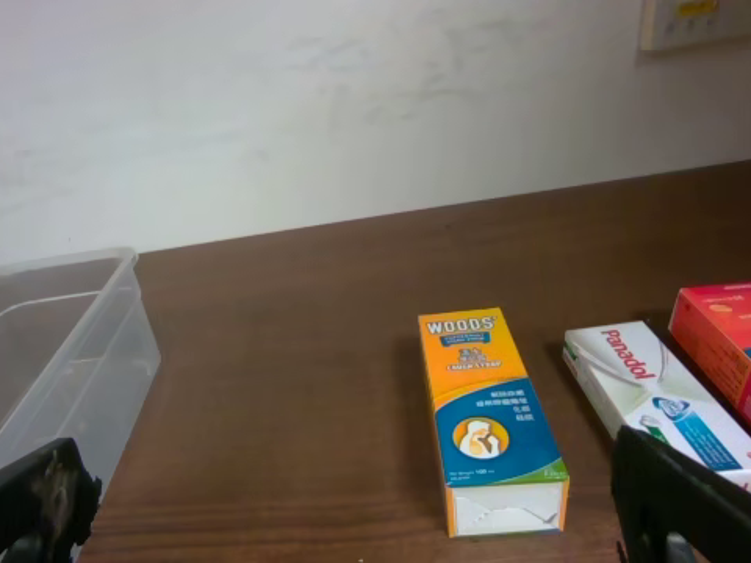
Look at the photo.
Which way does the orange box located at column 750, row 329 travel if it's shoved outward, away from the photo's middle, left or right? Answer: Right
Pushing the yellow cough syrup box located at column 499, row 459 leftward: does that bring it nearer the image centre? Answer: Yes
